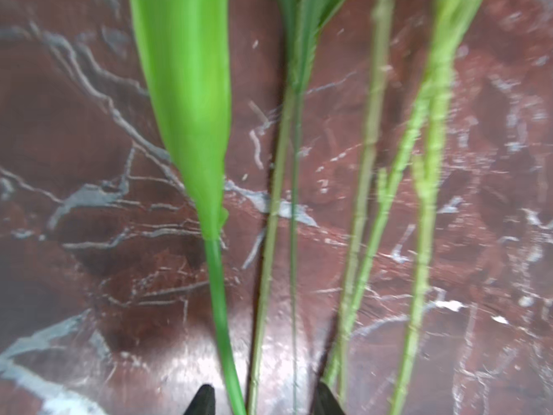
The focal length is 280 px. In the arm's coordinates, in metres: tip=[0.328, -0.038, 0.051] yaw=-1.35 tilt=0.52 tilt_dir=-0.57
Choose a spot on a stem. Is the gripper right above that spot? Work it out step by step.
Stem: pixel (212, 243)
Going straight down, the gripper lands at: (237, 350)
Error right in the picture: about -0.012 m
Error up in the picture: about 0.047 m
Picture right, in the arm's axes = (cos(yaw), sin(yaw)) = (cos(-1.35), sin(-1.35)) = (0.219, -0.976)
Picture up, in the arm's axes = (-sin(yaw), cos(yaw)) = (0.976, 0.219)
Move = error right * picture right + error up * picture up = -0.012 * (0.219, -0.976) + 0.047 * (0.976, 0.219) = (0.043, 0.022) m
Target = tip + move = (0.328, -0.038) + (0.043, 0.022) = (0.371, -0.016) m
Distance to move = sqrt(0.043^2 + 0.022^2) = 0.048 m
Lined up (within 0.02 m)? 0.048 >= 0.02, so no
